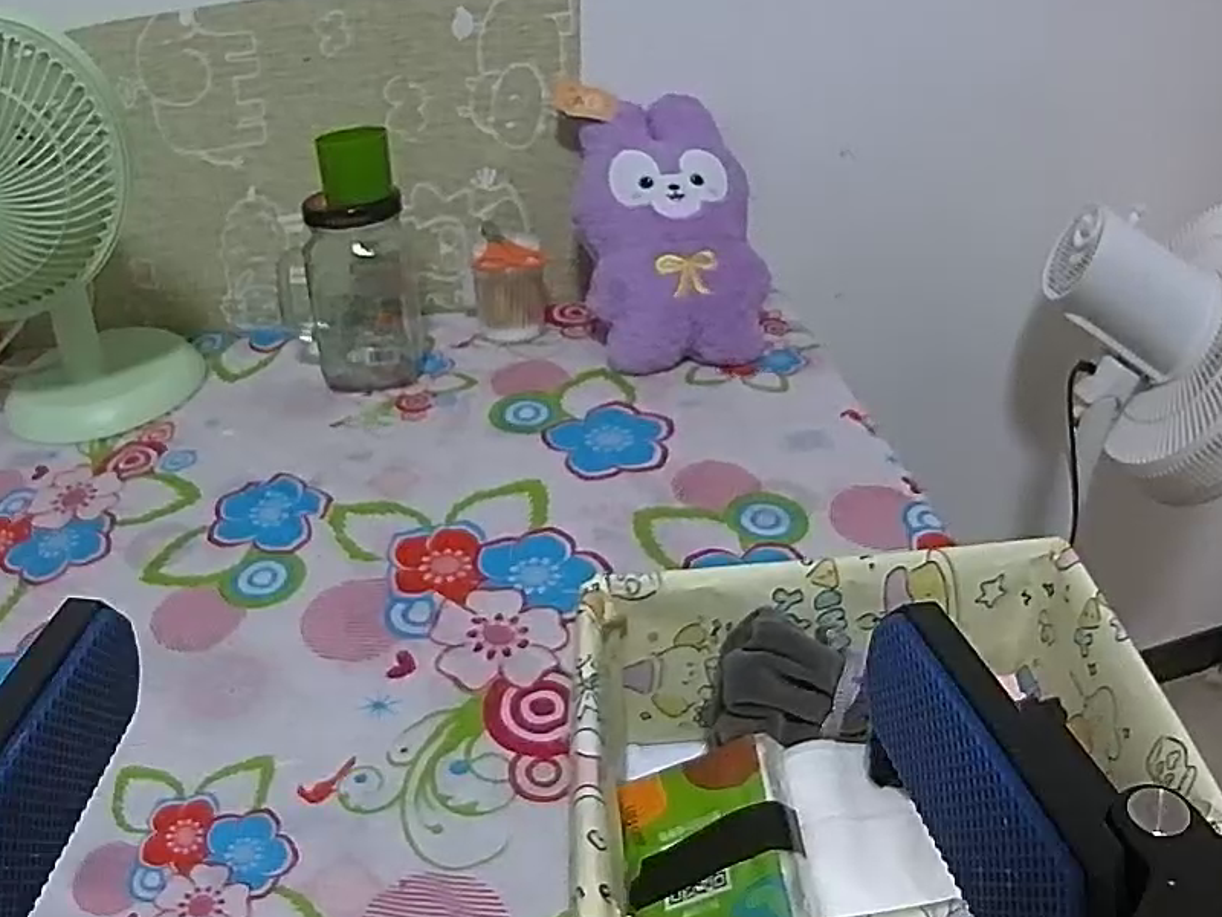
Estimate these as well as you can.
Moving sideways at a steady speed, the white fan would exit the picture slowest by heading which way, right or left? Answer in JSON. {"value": "left"}
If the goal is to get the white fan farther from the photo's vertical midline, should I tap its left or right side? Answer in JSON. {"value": "left"}
